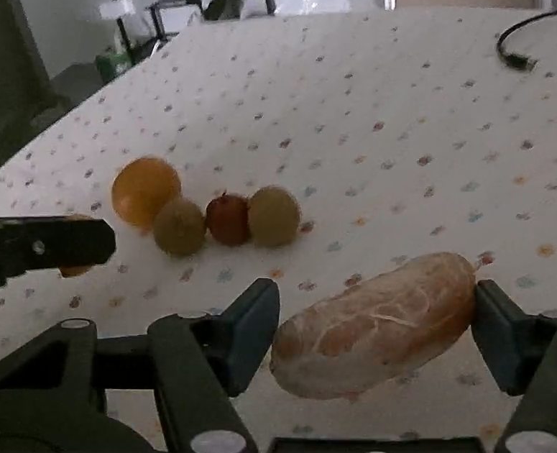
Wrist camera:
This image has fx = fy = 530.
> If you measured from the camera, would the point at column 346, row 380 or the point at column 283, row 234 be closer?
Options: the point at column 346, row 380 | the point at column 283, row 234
the point at column 346, row 380
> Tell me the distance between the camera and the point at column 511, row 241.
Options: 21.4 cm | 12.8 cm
21.4 cm
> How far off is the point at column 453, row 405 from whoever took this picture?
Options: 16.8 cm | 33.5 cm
16.8 cm
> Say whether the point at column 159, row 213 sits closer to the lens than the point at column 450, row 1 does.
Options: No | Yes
Yes
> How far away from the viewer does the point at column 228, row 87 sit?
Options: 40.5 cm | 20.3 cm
40.5 cm
